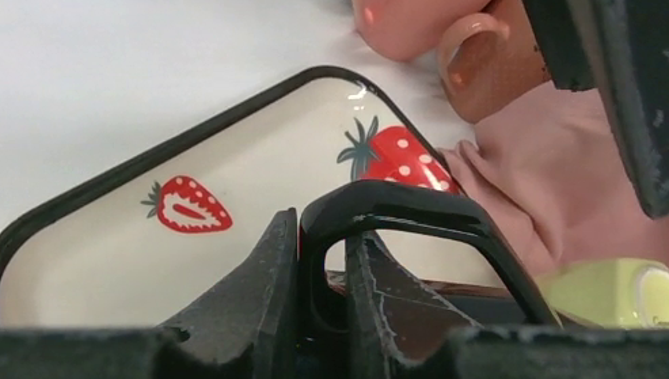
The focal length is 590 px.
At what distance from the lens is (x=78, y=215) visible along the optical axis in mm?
258

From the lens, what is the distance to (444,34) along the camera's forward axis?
14.65 inches

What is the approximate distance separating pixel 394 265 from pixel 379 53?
34.4 cm

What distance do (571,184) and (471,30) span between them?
11.0 centimetres

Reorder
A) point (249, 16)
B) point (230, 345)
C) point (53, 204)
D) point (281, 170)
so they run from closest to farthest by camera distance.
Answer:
point (230, 345) → point (53, 204) → point (281, 170) → point (249, 16)

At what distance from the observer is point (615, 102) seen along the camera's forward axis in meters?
0.088

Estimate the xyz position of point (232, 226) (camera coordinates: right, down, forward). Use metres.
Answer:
(-0.051, 0.018, 0.297)

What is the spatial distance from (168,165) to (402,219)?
0.188 metres

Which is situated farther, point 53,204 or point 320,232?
point 53,204

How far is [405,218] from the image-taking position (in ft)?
0.439

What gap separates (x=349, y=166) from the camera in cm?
35.6

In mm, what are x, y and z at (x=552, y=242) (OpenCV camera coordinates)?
(136, 33, 367)

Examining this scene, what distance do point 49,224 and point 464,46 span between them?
0.954ft

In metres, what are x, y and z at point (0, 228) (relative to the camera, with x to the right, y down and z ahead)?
(-0.141, 0.016, 0.246)

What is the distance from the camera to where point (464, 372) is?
0.036m

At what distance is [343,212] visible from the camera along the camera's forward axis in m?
0.131

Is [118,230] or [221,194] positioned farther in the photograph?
[221,194]

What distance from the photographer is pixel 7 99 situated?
0.897 feet

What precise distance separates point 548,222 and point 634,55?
29.3cm

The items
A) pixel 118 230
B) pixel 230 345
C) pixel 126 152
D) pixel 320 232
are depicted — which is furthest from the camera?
pixel 126 152

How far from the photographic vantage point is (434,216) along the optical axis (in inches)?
5.36

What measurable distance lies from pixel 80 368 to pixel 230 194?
0.275m

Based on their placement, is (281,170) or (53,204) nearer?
(53,204)
